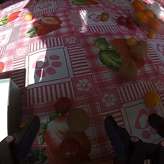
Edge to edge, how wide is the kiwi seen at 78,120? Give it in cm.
2.4 cm
